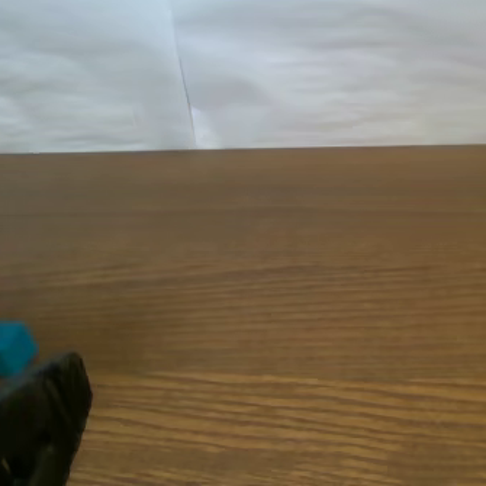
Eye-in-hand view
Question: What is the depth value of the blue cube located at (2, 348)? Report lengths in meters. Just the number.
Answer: 0.319

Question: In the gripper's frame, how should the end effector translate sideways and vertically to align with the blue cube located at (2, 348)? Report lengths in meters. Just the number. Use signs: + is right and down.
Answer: (-0.216, 0.148)

